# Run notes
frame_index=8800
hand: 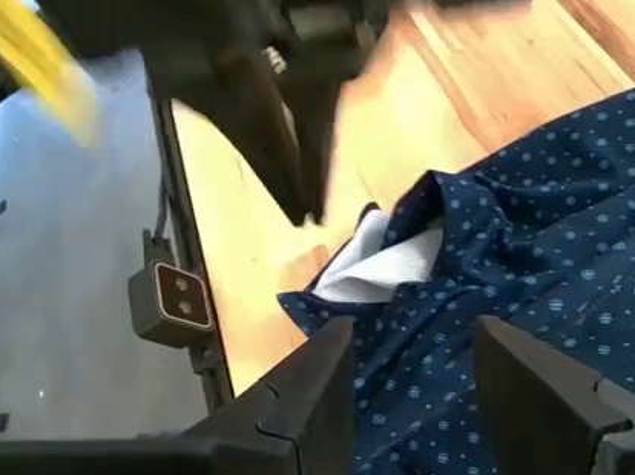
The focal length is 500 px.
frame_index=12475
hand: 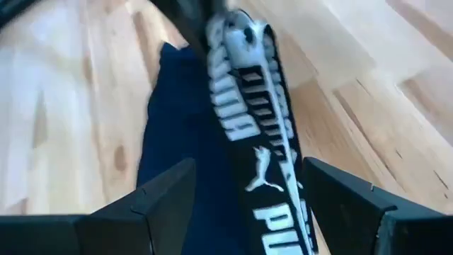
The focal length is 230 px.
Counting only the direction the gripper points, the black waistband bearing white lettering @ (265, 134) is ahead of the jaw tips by 0.033 metres.
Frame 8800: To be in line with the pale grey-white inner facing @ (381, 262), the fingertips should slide 0.005 metres left.
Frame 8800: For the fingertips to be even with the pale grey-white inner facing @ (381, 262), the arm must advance 0.166 metres.
